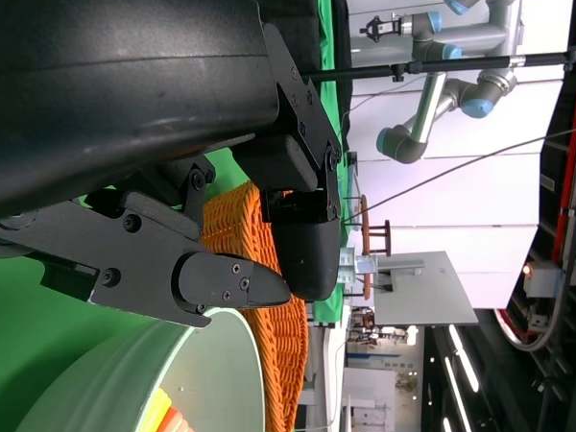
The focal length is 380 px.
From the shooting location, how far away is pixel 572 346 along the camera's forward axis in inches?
171.32

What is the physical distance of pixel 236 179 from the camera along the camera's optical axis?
1.767ft

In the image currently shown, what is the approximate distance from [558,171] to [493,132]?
118.26 inches

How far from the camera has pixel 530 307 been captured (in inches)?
195.24

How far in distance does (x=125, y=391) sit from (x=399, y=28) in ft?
4.936

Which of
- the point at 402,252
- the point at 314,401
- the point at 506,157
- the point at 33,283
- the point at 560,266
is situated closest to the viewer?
the point at 33,283

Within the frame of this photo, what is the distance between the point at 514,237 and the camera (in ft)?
7.375

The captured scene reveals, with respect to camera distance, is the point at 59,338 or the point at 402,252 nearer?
the point at 59,338

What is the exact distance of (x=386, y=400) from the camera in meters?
5.942

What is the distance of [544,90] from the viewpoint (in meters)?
1.778

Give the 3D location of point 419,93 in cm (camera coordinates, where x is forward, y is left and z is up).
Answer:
(188.2, -65.5, 61.2)

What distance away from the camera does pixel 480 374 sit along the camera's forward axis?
5639 millimetres

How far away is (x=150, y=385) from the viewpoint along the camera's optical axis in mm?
151

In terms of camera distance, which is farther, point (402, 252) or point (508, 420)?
point (508, 420)

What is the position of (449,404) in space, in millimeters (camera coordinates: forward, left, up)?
(5631, -2471, -2884)

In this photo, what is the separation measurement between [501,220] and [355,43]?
53.97 inches

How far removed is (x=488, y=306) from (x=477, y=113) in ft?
5.100

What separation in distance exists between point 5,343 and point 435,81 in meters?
1.466

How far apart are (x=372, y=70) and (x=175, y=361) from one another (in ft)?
2.505

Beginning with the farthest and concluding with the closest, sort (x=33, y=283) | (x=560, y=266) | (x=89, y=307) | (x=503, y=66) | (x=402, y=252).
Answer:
(x=560, y=266) → (x=402, y=252) → (x=503, y=66) → (x=89, y=307) → (x=33, y=283)

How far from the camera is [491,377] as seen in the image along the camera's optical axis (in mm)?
5424

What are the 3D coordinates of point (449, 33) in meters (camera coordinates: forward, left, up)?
(1.541, -0.664, 0.751)

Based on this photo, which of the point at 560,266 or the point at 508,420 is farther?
the point at 508,420
